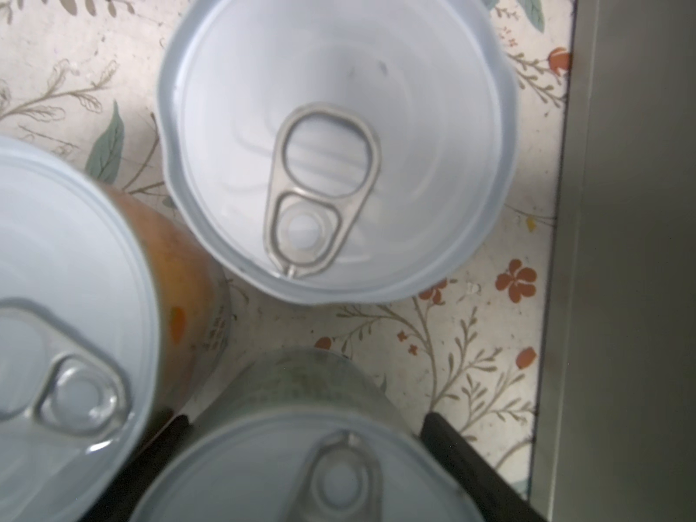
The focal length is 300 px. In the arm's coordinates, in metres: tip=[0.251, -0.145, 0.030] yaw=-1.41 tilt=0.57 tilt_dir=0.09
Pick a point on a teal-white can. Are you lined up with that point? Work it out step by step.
Teal-white can: at (301, 449)
Where the gripper would land: (303, 433)
Error right in the image ≈ -0.002 m
Error up in the image ≈ 0.013 m, ignoring height (the point only appears below the landing spot because of the viewpoint)
Image right, in the arm's axes = (cos(yaw), sin(yaw)) = (cos(-1.41), sin(-1.41)) = (0.160, -0.987)
Image up, in the arm's axes = (-sin(yaw), cos(yaw)) = (0.987, 0.160)
Move = error right × image right + error up × image up = -0.002 × (0.160, -0.987) + 0.013 × (0.987, 0.160) = (0.013, 0.004) m
New position = tip + move = (0.251, -0.145) + (0.013, 0.004) = (0.264, -0.141) m
Distance to move = √(0.013² + 0.004²) = 0.014 m
Lined up (within 0.02 m)? 0.014 < 0.02, so yes
